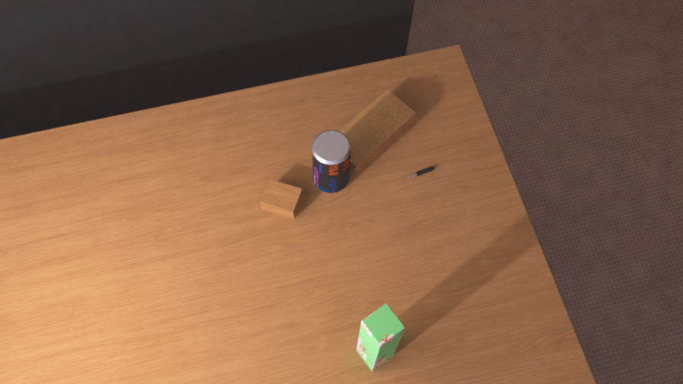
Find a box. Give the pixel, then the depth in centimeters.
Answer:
(376,128), 125.3 centimeters

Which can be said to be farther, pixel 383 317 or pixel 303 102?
pixel 303 102

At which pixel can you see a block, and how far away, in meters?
(281, 199), 1.189 meters

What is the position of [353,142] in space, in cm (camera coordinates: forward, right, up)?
(124.0, 2.2, 9.1)

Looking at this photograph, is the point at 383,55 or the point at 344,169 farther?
the point at 383,55

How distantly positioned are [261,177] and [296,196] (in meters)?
0.093

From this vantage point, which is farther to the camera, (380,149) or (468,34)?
(468,34)

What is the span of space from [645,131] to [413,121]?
1093mm

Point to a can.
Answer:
[331, 161]

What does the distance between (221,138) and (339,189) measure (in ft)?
0.813

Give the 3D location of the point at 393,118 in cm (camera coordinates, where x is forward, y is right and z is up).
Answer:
(126.2, 9.7, 13.6)

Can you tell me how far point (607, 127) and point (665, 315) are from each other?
0.581 m

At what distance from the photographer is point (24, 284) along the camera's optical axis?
3.781ft

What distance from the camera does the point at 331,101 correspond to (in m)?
1.314

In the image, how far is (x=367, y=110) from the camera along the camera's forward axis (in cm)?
126.9

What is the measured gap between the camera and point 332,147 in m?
1.133

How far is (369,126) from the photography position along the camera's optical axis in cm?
125.4

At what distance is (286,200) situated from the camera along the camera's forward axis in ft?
3.896

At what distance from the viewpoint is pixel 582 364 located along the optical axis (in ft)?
3.645

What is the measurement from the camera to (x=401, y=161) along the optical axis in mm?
1262
